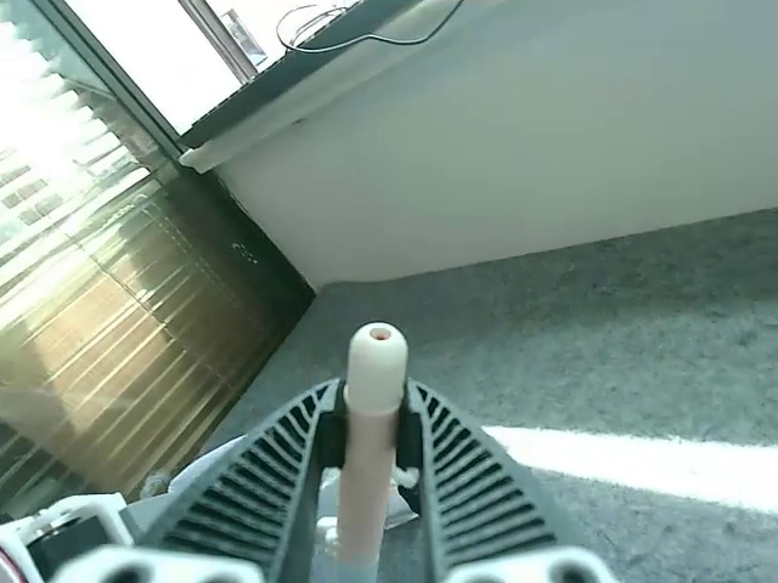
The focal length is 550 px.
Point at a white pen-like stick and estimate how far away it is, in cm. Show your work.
Position in the image: (373, 394)
Edge pixels: (346, 450), (394, 456)
Size in pixels = √((394 − 346)² + (456 − 450)²) = 48 px
True size ≈ 1.1 cm
Depth = focal length × true size / size in pixels = 550 × 1.1 / 48 = 12.6 cm
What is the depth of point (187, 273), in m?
0.754
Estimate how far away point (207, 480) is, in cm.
9.2
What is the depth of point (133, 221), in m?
0.716
